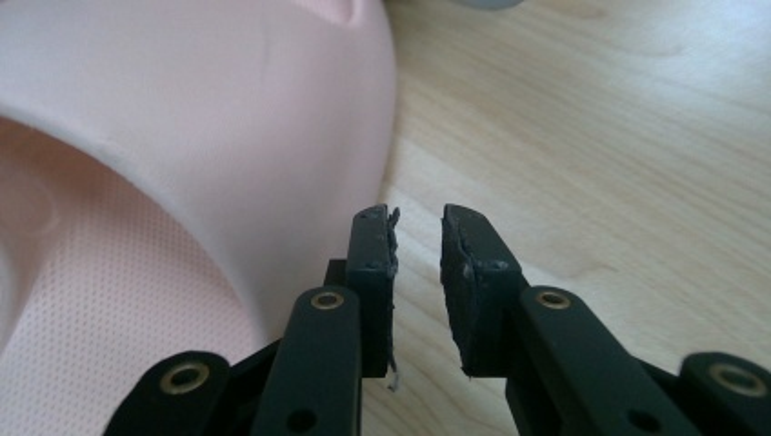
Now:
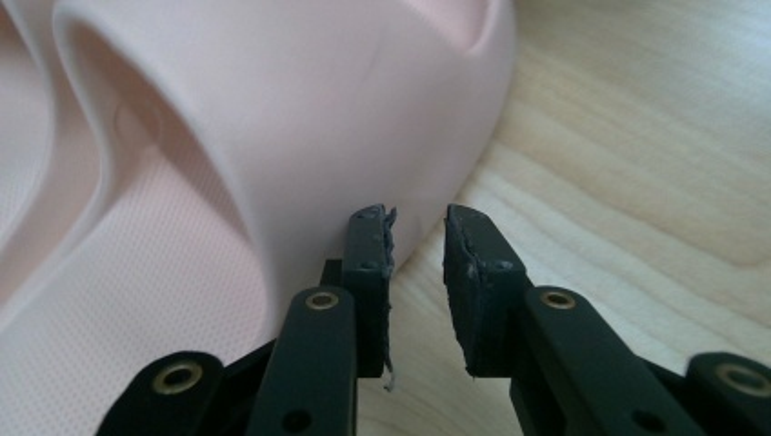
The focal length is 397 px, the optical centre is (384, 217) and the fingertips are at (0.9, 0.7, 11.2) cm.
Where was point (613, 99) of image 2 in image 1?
[463, 115]
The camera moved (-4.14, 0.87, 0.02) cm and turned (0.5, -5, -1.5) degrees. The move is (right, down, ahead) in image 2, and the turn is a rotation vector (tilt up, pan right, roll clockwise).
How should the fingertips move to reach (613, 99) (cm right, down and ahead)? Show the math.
Match in image 1: (463, 115)
Lens distortion: small
Corrected for the turn = (463, 115) rotated by (-0.5, 5, 1.5) degrees = (502, 119)
Disparity in x = 502 - 613 = -111 px
Pixels from centre = 502 - 384 = 118 px
Depth = (focal length * move right - pixels from centre * move ahead) / disparity = (397 * (-4.14) - 118 * 0.02) / (-111) = (-1643.58 - 2.36) / (-111) = -1645.94 / (-111) = 14.8 cm
Right of the camera = (x - centre x) * depth / focal length = (613 - 384) * 14.8 / 397 = 8.5 cm
Down from the camera = (y - centre y) * depth / focal length = (99 - 217) * 14.8 / 397 = -4.4 cm
Offset = (right, down, depth) - fingertips = (8.5, -4.4, 14.8) - (0.9, 0.7, 11.2) = (7.6, -5.1, 3.6) cm
Between the fingers? no
